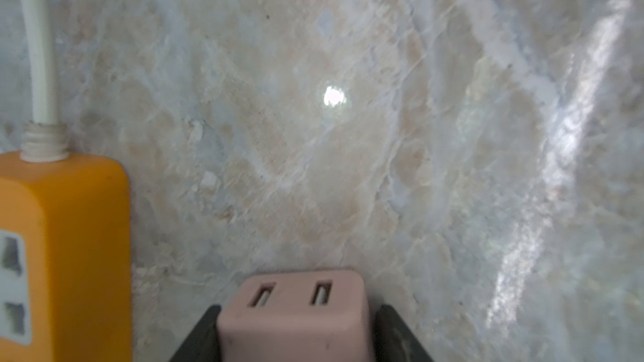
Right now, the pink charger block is 2 centimeters from the gripper tips.
